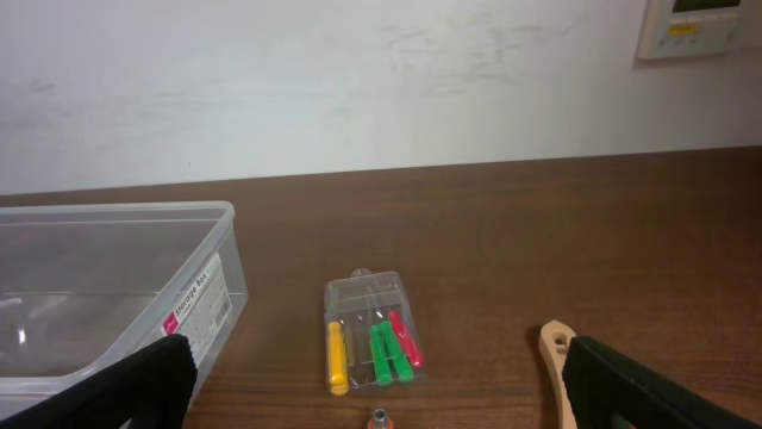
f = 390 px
**If this photo were flipped top-to-bottom, on which side would the wooden handle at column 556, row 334 appear, left or right?
Options: right | left**
right

**Would telling the robot to swing its gripper rightward in the camera frame send it toward it or away from it, with respect to the wooden handle?
Options: away from it | toward it**
toward it

